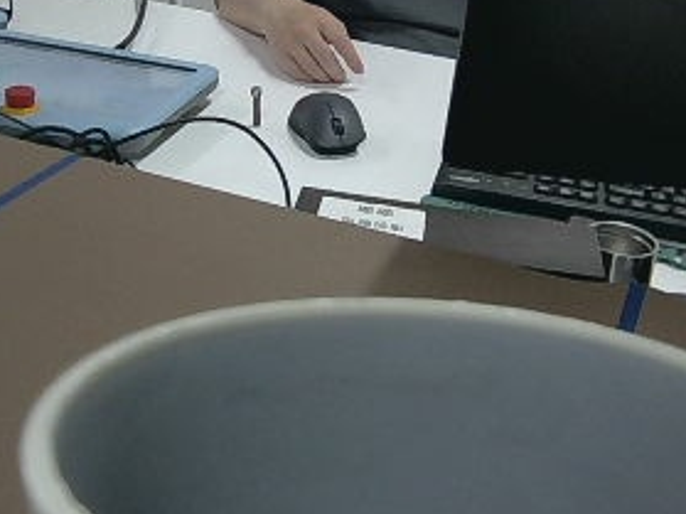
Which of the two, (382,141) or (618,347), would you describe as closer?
(618,347)

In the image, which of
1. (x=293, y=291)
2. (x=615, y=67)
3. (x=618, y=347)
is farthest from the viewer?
(x=615, y=67)

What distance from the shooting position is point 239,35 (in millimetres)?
1414

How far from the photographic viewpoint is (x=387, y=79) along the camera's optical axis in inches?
52.02

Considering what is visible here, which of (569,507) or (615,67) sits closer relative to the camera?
(569,507)

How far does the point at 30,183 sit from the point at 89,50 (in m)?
0.497

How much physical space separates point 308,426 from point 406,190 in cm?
91.3

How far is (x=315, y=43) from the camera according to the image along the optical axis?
1.269 meters

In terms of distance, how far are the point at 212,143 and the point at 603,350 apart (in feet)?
3.242

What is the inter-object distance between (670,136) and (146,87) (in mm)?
580

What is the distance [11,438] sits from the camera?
533 mm

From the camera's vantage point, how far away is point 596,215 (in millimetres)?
1008

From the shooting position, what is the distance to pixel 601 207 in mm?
1008

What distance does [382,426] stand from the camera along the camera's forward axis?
156 mm

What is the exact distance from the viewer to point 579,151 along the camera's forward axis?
775 millimetres

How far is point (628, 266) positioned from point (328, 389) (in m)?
0.755

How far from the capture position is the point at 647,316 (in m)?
0.685

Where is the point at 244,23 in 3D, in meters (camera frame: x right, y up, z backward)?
(-0.125, 0.298, -1.426)

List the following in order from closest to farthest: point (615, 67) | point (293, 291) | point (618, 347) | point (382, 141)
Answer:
point (618, 347)
point (293, 291)
point (615, 67)
point (382, 141)

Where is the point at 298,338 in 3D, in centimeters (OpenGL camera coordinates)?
(-0.6, -1.0, -15.1)

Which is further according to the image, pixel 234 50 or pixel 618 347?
pixel 234 50

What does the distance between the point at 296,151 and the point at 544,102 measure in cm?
40.3

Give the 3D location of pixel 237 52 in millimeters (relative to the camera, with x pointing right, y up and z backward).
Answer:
(-128, 246, -1356)
